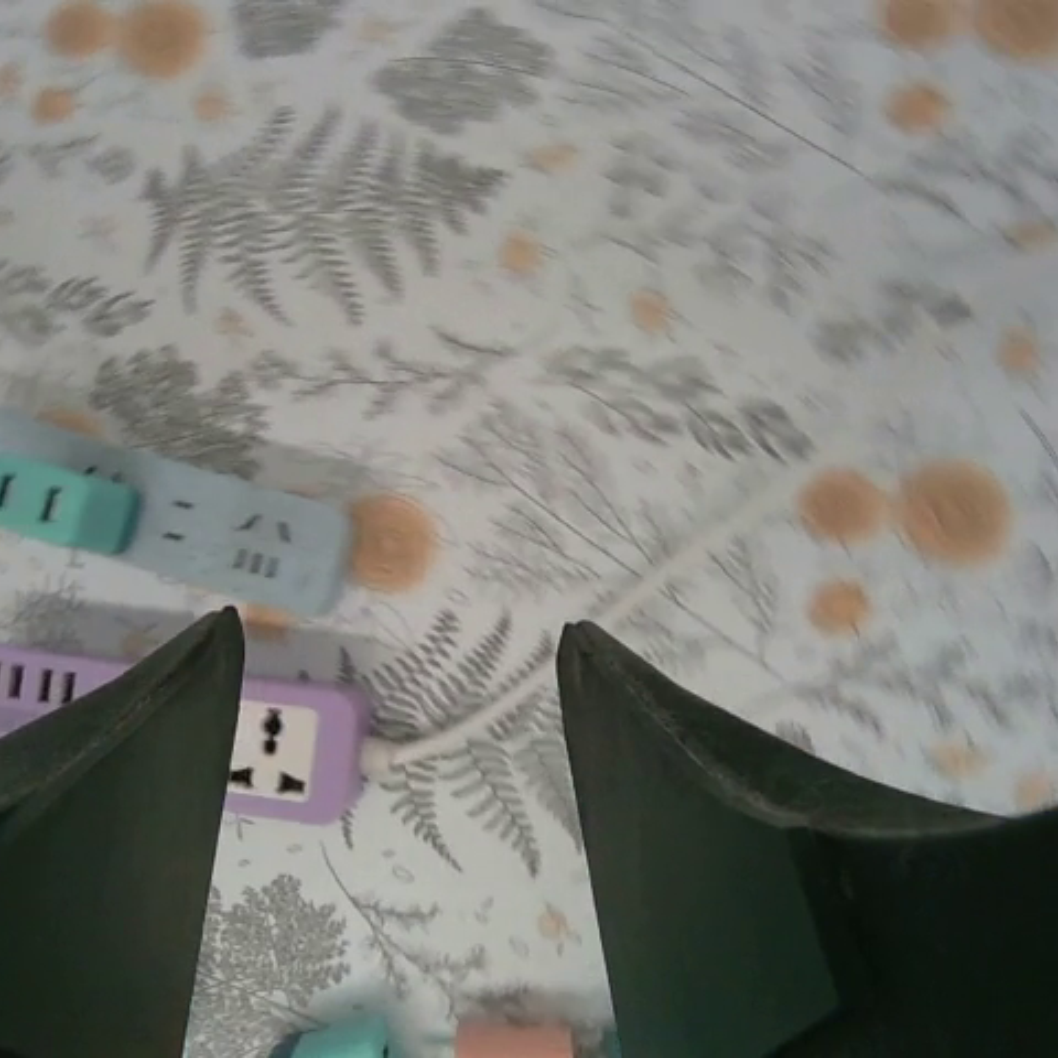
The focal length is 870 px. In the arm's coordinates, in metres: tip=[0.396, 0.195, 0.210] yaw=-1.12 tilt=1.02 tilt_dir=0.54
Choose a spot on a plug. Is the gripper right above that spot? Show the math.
Plug: pixel (54, 503)
Spot straight below the gripper: (479, 645)
Error right in the picture ≈ -0.141 m
Error up in the picture ≈ 0.047 m
Picture right, in the arm's axes = (cos(yaw), sin(yaw)) = (cos(-1.12), sin(-1.12)) = (0.436, -0.900)
Picture up, in the arm's axes = (-sin(yaw), cos(yaw)) = (0.900, 0.436)
Move = error right × picture right + error up × picture up = -0.141 × (0.436, -0.900) + 0.047 × (0.900, 0.436) = (-0.019, 0.147) m
New position = tip + move = (0.396, 0.195) + (-0.019, 0.147) = (0.377, 0.342) m
Length of the move = √((-0.019)² + 0.147²) = 0.148 m
Lined up (within 0.02 m)? 0.148 ≥ 0.02, so no
